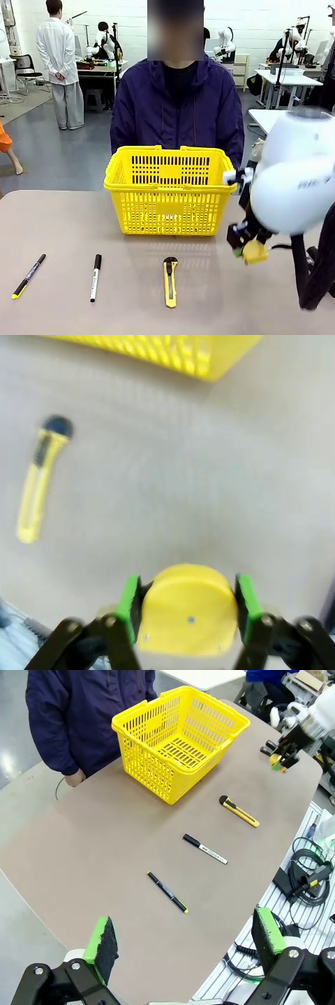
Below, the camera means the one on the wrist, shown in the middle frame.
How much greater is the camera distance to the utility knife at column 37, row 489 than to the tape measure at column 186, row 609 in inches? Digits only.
5.3
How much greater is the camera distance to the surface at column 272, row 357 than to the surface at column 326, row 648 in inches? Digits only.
5.8
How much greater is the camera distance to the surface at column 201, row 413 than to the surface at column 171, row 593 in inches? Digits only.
4.6
